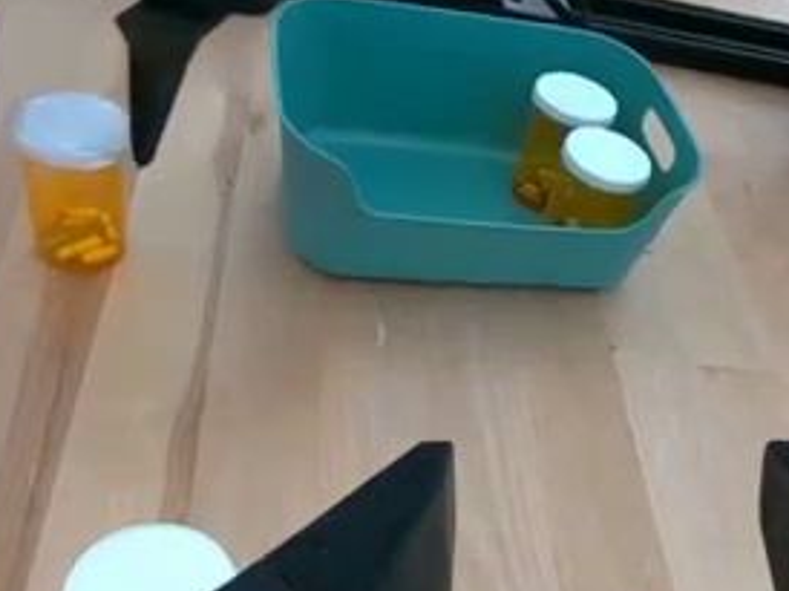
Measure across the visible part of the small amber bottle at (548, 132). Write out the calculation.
Actual size ≈ 6.4 cm
Edge pixels: (515, 176), (589, 80)
Size in pixels = sqrt((589 - 515)^2 + (176 - 80)^2) = 121 px
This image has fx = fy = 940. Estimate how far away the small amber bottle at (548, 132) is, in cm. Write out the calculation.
Depth = focal length * actual size / size in pixels = 940 * 6.4 / 121 = 49.7 cm
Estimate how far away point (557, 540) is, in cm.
37.2
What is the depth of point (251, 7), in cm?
32.5
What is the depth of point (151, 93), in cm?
35.2
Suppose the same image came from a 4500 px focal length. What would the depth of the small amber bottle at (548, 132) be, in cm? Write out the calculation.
Depth = focal length * actual size / size in pixels = 4500 * 6.4 / 121 = 238.0 cm
